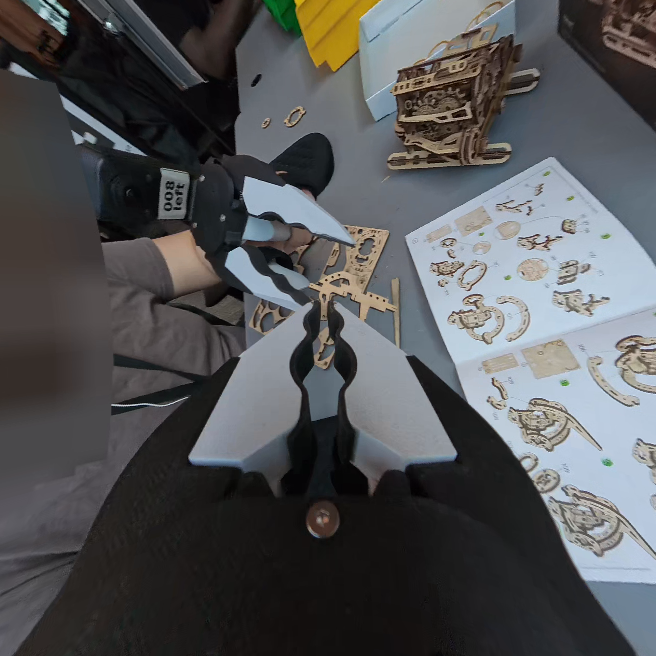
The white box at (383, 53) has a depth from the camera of 41.8 cm.
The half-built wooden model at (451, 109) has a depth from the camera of 25.9 cm.
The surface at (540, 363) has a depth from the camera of 20.8 cm.
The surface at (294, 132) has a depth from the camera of 50.5 cm.
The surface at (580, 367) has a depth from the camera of 19.2 cm.
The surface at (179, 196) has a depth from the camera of 23.0 cm.
